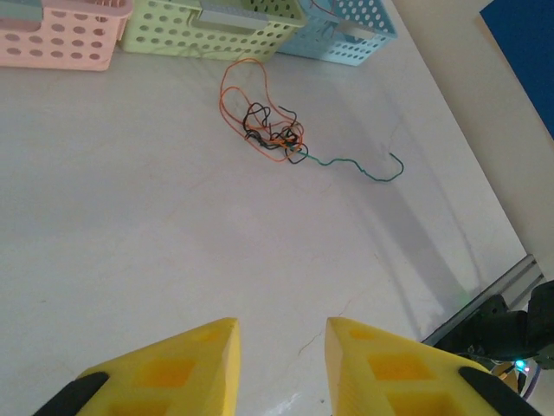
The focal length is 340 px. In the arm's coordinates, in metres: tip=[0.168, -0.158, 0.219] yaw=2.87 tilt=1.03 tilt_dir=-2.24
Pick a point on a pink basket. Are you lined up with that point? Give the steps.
Pink basket: pixel (75, 36)
Going straight down, the gripper lands at: (132, 363)
Error right in the picture ≈ -0.096 m
Error up in the picture ≈ 0.237 m
Picture right, in the arm's axes = (cos(yaw), sin(yaw)) = (cos(2.87), sin(2.87)) = (-0.963, 0.268)
Picture up, in the arm's axes = (-sin(yaw), cos(yaw)) = (-0.268, -0.963)
Move = error right · picture right + error up · picture up = -0.096 · (-0.963, 0.268) + 0.237 · (-0.268, -0.963) = (0.029, -0.254) m
New position = tip + move = (0.168, -0.158) + (0.029, -0.254) = (0.197, -0.412) m
Distance to move = √(0.029² + (-0.254)²) = 0.256 m
Lined up (within 0.02 m)? 0.256 ≥ 0.02, so no
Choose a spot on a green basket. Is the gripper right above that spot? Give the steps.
Green basket: pixel (212, 29)
Going straight down, the gripper lands at: (132, 363)
Error right in the picture ≈ 0.013 m
Error up in the picture ≈ 0.318 m
Picture right, in the arm's axes = (cos(yaw), sin(yaw)) = (cos(2.87), sin(2.87)) = (-0.963, 0.268)
Picture up, in the arm's axes = (-sin(yaw), cos(yaw)) = (-0.268, -0.963)
Move = error right · picture right + error up · picture up = 0.013 · (-0.963, 0.268) + 0.318 · (-0.268, -0.963) = (-0.098, -0.303) m
New position = tip + move = (0.168, -0.158) + (-0.098, -0.303) = (0.070, -0.461) m
Distance to move = √((-0.098)² + (-0.303)²) = 0.318 m
Lined up (within 0.02 m)? 0.318 ≥ 0.02, so no
